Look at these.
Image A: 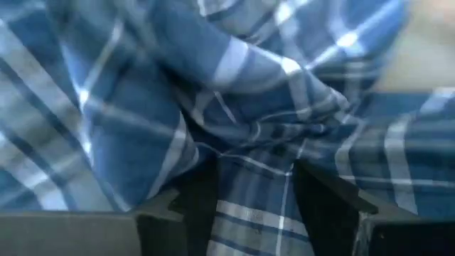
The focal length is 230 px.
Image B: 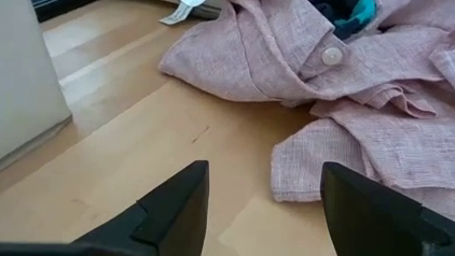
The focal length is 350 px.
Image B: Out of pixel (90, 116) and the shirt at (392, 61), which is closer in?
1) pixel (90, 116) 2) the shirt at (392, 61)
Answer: 2
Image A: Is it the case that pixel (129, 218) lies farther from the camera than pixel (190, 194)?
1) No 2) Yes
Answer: 1
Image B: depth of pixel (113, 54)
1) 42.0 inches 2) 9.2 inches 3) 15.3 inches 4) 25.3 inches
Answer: 3
